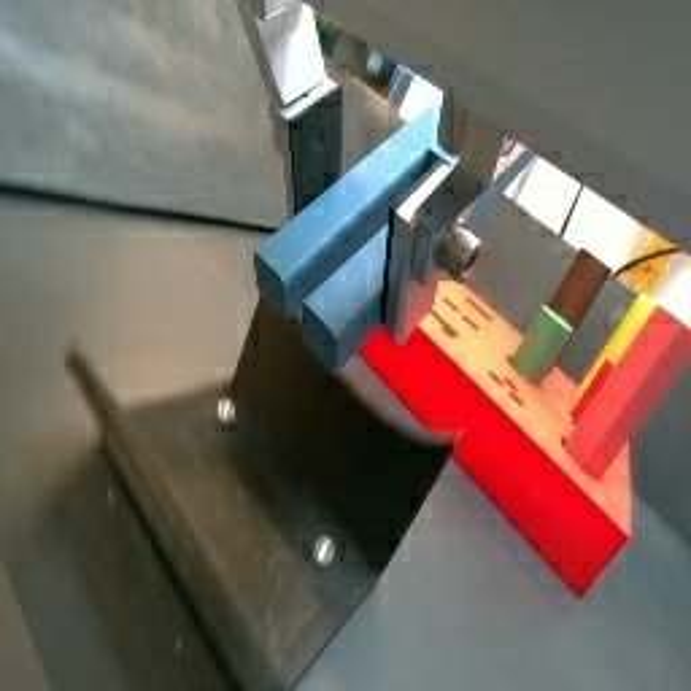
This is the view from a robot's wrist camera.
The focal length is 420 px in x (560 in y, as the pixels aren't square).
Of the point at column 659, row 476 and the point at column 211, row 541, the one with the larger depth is the point at column 659, row 476.
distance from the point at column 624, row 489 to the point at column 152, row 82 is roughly 46.8 cm
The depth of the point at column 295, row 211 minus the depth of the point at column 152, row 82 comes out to -22.5 cm.
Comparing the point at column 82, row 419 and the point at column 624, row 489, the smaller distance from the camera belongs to the point at column 82, row 419.
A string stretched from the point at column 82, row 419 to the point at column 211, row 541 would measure 7.5 cm.
